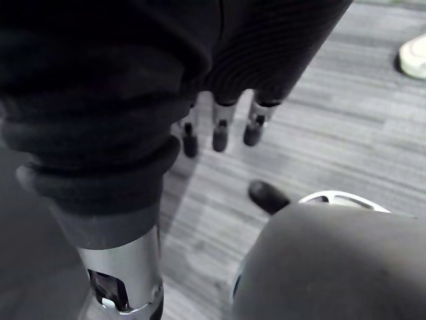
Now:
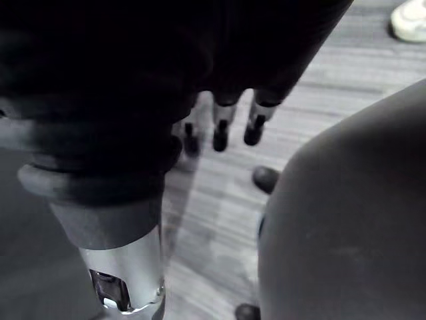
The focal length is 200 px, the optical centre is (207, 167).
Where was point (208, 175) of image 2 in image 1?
[203, 183]
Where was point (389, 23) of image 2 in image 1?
[396, 56]
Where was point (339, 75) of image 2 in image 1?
[343, 100]
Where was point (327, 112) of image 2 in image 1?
[329, 134]
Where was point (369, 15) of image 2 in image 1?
[378, 47]
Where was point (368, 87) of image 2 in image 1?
[370, 115]
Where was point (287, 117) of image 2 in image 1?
[290, 134]
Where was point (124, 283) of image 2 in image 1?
on the gripper
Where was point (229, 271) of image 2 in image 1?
[214, 285]
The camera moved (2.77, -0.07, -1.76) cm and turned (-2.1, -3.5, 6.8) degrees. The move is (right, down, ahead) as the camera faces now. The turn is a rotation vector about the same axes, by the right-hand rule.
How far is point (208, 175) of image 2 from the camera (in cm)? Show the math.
Same point in image 1: (203, 183)
Lens distortion: small
Corrected for the turn = (203, 183) rotated by (2.1, 3.5, -6.8) degrees = (217, 175)
Parallax in x = 217 - 208 = 9 px, too small to triangulate
Depth: about 64.4 cm
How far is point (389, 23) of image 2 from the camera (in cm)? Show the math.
Same point in image 1: (396, 56)
Lens distortion: too large to triangulate
Depth: about 48.4 cm
